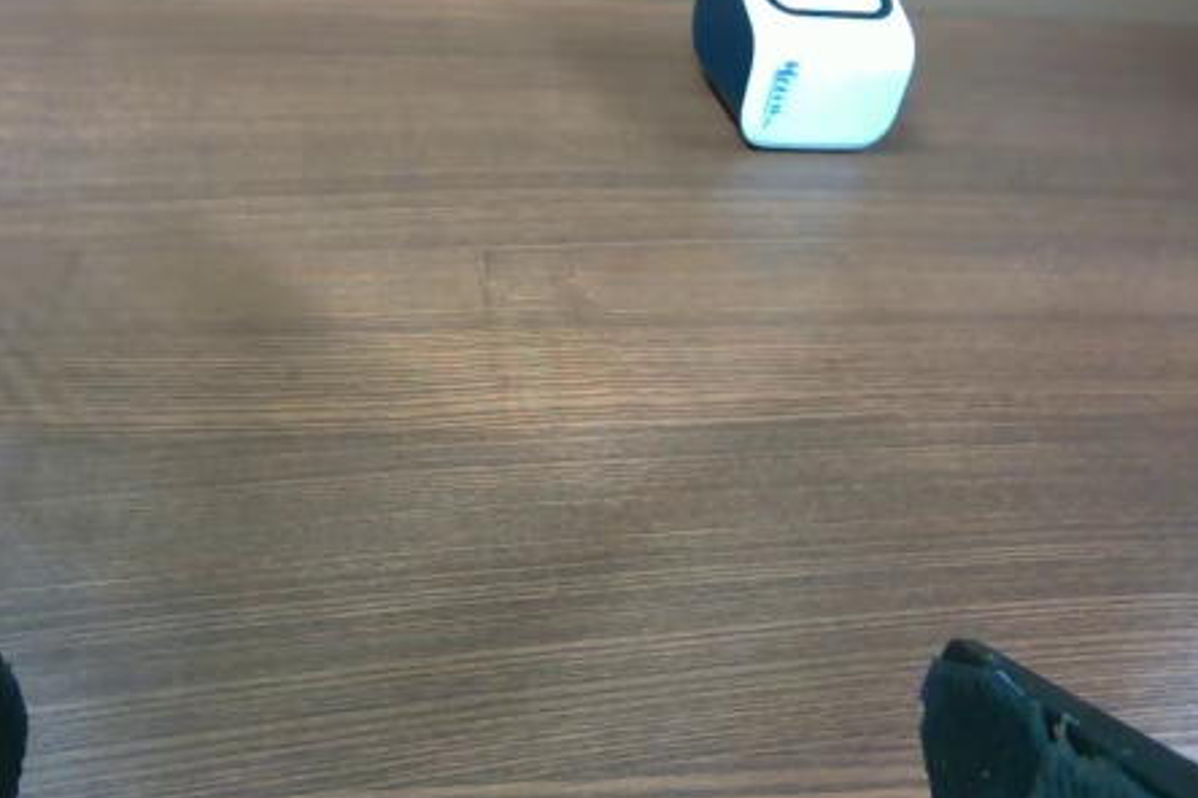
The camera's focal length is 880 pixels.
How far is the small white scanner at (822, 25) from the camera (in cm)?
47.1
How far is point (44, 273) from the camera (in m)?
0.338
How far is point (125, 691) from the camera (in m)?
0.227
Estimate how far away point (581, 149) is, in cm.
44.6
